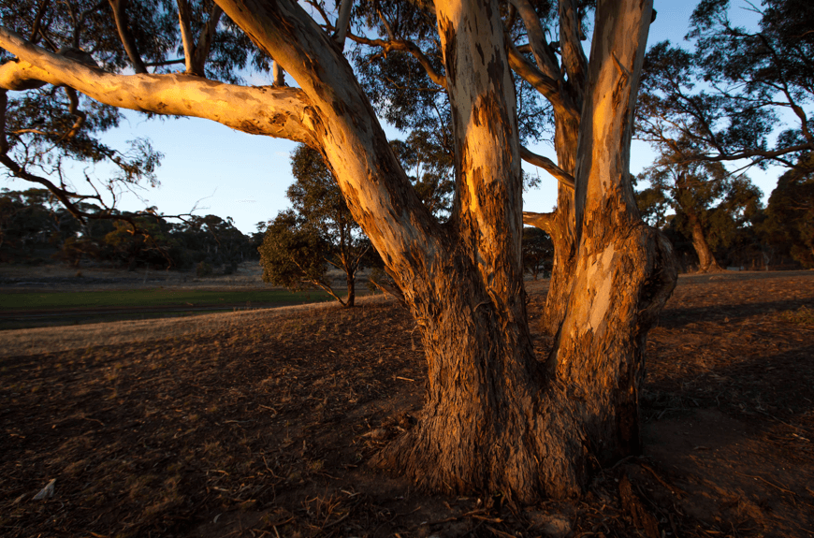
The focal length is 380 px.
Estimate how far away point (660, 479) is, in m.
2.08
